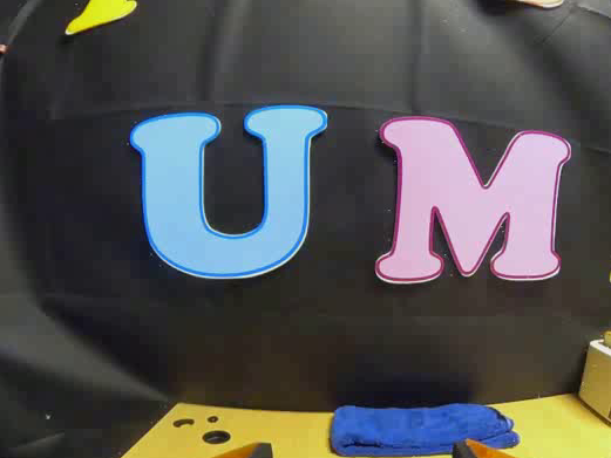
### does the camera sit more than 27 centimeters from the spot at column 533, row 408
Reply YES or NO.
YES

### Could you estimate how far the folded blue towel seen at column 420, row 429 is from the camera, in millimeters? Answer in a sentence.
Looking through the camera, the folded blue towel seen at column 420, row 429 is about 561 millimeters away.

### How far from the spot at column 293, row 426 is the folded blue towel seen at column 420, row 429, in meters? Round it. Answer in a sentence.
In the real scene, the folded blue towel seen at column 420, row 429 and the spot at column 293, row 426 are separated by 0.25 meters, point to point.

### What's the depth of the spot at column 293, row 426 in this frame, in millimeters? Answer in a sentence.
From where the picture was taken, the spot at column 293, row 426 is about 635 millimeters away.

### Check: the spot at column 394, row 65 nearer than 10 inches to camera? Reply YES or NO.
NO

